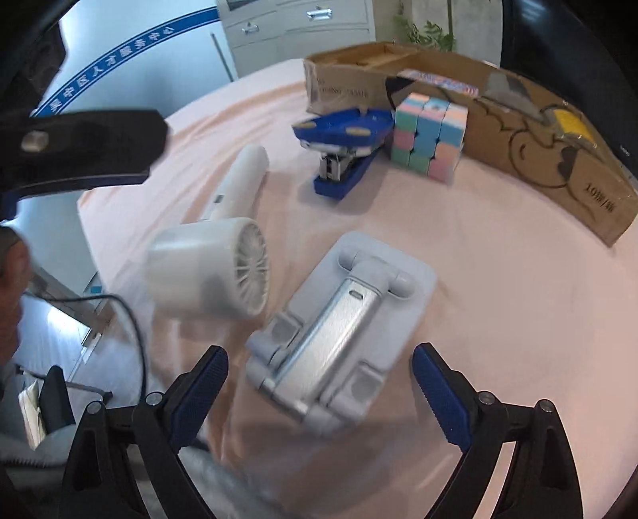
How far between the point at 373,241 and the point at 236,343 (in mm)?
101

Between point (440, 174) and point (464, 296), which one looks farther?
point (440, 174)

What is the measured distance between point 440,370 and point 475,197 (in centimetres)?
15.7

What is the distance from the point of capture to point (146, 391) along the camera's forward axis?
12.1 centimetres

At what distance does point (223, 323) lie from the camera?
0.461 ft

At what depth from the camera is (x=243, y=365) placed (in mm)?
127

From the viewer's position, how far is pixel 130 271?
0.174m

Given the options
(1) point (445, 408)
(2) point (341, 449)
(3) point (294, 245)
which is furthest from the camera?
(3) point (294, 245)

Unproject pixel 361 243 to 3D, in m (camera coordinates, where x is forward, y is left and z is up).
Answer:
(0.143, -0.025, 0.017)

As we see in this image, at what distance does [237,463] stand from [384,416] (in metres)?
0.084

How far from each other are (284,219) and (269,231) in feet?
0.047

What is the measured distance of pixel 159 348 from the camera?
135 mm

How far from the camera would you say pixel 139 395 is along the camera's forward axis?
120 millimetres

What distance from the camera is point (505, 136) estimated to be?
154mm

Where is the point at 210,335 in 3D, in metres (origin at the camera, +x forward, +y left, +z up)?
(0.138, 0.067, -0.038)

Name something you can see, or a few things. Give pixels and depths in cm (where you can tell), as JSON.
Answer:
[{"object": "grey folding phone stand", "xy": [339, 331], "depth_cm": 10.9}, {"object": "cardboard box", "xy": [550, 159]}, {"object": "blue stapler", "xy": [347, 151], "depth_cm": 13.8}, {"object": "pastel puzzle cube", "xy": [431, 132], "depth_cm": 15.0}]

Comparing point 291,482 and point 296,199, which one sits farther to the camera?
point 296,199

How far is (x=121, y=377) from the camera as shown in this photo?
4.98 inches
